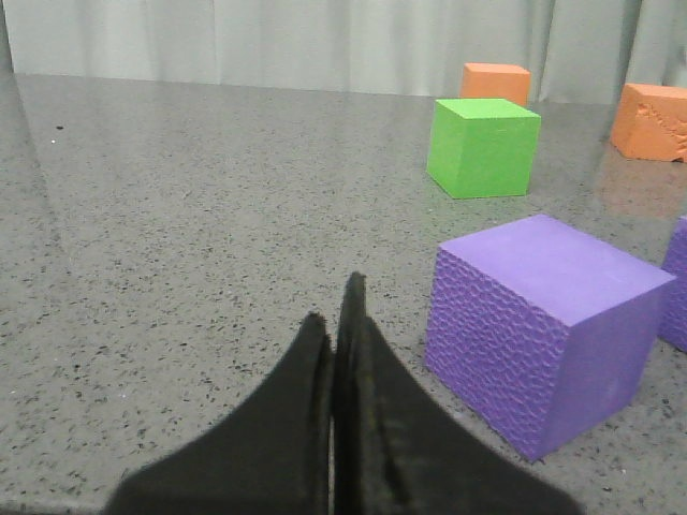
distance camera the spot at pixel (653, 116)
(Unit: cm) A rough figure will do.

48 centimeters

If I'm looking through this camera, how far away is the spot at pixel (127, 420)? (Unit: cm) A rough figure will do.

19 centimeters

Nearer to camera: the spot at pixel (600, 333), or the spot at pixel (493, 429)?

the spot at pixel (600, 333)

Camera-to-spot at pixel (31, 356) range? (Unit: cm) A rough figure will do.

22 centimeters

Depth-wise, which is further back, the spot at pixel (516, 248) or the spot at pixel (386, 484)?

the spot at pixel (516, 248)

